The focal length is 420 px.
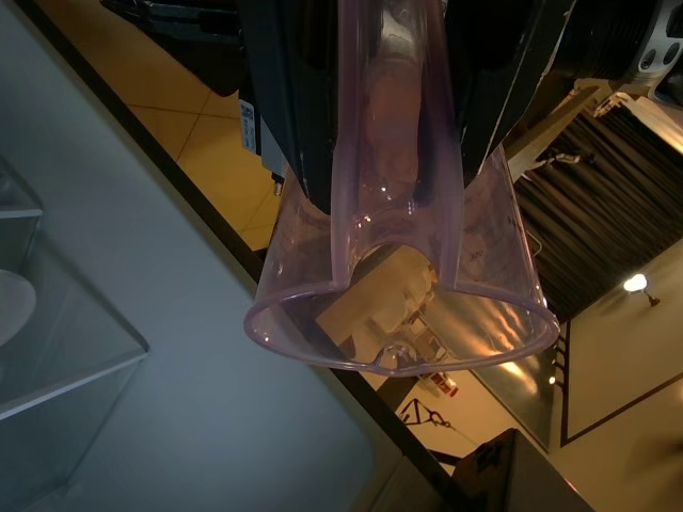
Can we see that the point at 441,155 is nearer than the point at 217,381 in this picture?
Yes

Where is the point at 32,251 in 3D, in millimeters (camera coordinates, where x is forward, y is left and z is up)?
(411, 306, 13)

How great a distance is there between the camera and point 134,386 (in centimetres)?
37.7

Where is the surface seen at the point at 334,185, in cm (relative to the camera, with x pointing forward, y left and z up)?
(7.8, 0.1, 1.5)

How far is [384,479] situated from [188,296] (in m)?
0.20

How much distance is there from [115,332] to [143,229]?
0.10 m

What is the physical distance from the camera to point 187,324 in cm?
33.6

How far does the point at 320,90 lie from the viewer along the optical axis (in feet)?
0.22

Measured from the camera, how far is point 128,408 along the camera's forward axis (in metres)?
0.39

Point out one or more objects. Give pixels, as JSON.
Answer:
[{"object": "handle", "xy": [396, 128]}]

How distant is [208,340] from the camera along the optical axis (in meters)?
0.33

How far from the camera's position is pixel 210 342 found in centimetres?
32.7

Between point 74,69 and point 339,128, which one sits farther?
point 74,69

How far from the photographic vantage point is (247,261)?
31.7 cm

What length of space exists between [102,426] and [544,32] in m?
0.48

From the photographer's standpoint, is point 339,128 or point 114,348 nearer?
point 339,128

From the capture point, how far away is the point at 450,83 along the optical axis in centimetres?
7.4

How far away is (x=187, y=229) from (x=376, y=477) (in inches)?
8.86
